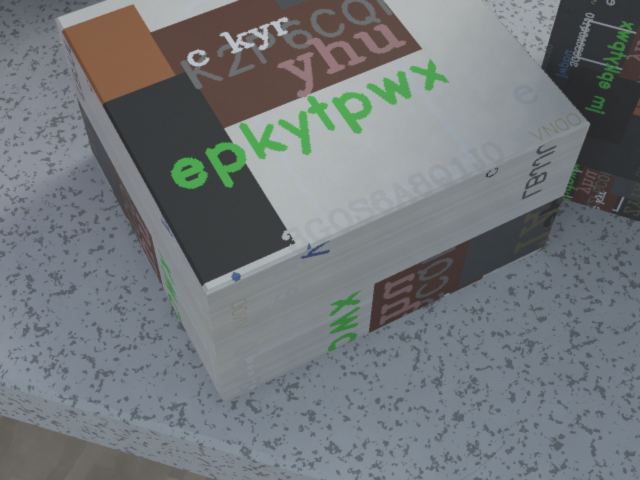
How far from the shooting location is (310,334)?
0.276 m

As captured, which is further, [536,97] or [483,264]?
[483,264]

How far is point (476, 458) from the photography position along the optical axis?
276 mm

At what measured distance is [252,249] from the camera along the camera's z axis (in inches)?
9.36

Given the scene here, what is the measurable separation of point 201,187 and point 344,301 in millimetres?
52

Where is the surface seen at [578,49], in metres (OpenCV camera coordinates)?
(0.069, -0.051, 0.270)

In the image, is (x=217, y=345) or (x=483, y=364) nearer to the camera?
(x=217, y=345)

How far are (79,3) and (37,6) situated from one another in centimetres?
1.5

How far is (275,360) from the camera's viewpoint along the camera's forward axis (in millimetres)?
278

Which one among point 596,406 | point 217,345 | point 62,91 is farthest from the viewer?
point 62,91

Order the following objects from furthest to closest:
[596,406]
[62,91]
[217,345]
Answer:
[62,91] > [596,406] > [217,345]

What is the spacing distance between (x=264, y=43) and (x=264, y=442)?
0.357ft

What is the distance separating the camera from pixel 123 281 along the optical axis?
0.304 metres

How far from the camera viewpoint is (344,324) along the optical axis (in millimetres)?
282

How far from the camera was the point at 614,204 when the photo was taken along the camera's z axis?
12.43 inches

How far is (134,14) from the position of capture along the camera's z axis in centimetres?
27.9

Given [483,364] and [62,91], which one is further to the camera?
[62,91]

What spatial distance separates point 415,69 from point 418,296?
66mm

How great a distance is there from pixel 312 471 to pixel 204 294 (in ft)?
0.224

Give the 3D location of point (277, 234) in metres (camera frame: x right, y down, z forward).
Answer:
(-0.010, -0.001, 0.240)

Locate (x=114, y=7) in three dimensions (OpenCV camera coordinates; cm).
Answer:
(-5.7, -6.4, 28.0)

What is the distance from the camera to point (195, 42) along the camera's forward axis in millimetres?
274

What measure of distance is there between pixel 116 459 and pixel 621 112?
3.084 feet
